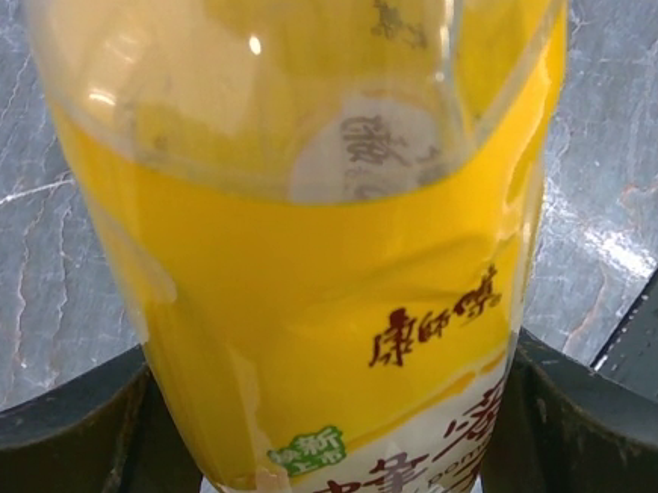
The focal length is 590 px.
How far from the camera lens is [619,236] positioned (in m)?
0.32

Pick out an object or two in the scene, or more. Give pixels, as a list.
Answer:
- juice bottle (313, 248)

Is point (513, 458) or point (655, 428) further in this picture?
point (513, 458)

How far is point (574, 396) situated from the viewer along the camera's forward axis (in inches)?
3.34

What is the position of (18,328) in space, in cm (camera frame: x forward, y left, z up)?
(32.1, 16.5, -4.4)

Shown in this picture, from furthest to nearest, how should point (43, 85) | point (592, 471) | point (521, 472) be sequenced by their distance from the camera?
point (43, 85)
point (521, 472)
point (592, 471)

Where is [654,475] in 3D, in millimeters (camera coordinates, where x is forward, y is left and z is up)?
(55, -31, -22)

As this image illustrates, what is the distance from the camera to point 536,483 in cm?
9.0

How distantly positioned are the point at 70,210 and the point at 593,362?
0.30m

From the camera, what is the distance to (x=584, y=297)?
325 mm

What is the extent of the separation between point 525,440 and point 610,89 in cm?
28.1

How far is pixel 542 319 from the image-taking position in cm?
32.5

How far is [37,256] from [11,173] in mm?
46

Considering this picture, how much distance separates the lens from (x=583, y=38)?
0.32m

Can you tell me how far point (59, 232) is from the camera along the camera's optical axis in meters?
0.32

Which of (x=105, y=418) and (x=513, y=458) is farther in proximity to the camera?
(x=513, y=458)

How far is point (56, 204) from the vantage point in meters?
0.32

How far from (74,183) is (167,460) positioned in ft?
0.81
